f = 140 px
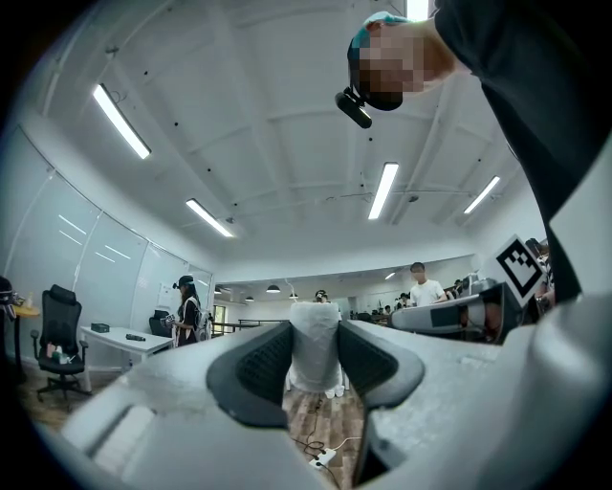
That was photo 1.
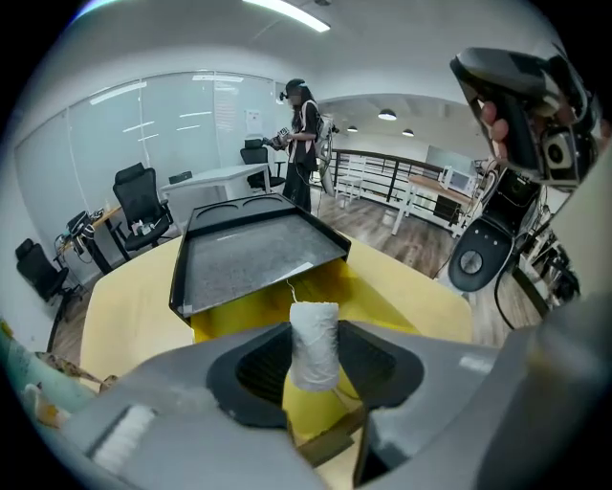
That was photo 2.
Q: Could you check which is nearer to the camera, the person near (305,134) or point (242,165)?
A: person near (305,134)
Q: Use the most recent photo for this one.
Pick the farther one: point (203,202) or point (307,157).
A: point (203,202)
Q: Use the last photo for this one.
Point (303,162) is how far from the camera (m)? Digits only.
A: 1.14
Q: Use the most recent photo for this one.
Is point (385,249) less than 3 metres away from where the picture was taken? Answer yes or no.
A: Yes.
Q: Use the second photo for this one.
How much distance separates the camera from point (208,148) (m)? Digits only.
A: 1.61
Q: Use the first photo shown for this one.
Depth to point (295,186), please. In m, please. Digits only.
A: 2.91
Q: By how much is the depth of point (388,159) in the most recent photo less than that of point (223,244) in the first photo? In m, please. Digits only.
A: 1.88
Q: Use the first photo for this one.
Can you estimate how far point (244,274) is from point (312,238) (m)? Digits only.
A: 2.09
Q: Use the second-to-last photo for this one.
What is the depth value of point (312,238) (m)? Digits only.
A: 3.86
